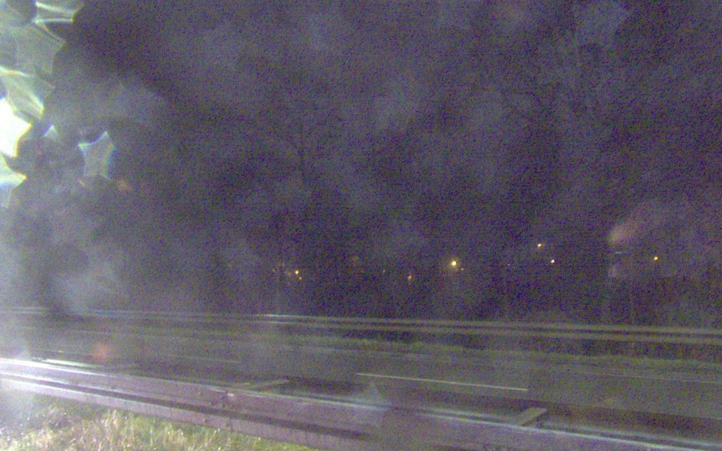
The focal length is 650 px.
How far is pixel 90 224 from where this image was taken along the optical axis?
62.4 metres

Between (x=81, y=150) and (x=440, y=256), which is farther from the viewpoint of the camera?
(x=81, y=150)

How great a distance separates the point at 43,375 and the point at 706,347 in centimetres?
1265

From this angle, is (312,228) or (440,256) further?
(312,228)

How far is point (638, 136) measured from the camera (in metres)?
21.4

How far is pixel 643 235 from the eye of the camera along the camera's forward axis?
19951 mm

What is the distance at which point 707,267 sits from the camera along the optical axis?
51.6 feet

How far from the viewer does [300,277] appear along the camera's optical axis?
46832mm

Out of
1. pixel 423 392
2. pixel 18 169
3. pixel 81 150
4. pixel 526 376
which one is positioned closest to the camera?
pixel 423 392

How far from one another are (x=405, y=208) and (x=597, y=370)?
2564cm

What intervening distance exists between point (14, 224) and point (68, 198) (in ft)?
104

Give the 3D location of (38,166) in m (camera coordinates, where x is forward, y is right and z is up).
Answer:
(70.13, -36.12, 6.52)

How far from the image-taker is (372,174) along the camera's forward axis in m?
37.3

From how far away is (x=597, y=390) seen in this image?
9.63 meters

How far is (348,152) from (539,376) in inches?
1056

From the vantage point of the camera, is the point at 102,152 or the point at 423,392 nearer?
the point at 423,392

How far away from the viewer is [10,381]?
604 centimetres

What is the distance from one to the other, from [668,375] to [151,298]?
22.7 metres

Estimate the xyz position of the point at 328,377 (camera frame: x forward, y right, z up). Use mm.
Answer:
(10762, -550, -2483)

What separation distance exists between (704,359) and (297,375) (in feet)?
25.7

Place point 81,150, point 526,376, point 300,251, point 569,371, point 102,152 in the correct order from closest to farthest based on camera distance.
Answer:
point 526,376 < point 569,371 < point 300,251 < point 102,152 < point 81,150

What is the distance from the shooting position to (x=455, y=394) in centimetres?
877

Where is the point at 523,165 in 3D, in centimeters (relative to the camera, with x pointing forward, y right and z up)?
(2704, 639, 227)
